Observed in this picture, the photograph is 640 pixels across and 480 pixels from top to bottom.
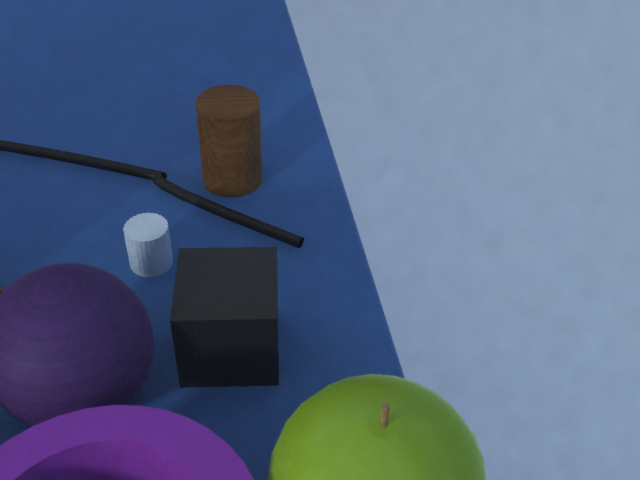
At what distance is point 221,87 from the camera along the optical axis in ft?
1.44

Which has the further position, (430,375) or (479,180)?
(479,180)

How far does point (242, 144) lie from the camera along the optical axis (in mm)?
430

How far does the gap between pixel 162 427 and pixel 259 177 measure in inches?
7.90

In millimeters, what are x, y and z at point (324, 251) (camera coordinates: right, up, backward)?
(2, -6, -421)

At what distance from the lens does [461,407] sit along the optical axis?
4.770ft

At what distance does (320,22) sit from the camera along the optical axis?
251.8 centimetres

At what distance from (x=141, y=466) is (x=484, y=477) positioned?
0.387ft

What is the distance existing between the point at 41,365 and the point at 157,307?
9.9 centimetres

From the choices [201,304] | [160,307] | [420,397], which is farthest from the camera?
[160,307]

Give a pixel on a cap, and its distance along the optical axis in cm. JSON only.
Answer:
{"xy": [148, 244], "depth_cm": 39.0}

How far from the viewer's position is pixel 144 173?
0.46m

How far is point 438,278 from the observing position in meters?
1.70

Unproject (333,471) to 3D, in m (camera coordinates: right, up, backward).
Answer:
(0.004, -0.071, -0.252)

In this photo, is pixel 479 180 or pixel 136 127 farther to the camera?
pixel 479 180

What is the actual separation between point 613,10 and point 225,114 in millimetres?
2497

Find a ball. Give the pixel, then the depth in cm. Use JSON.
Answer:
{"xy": [71, 342], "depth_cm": 29.6}

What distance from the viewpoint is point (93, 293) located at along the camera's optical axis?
308 millimetres

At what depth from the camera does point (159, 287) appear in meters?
0.40
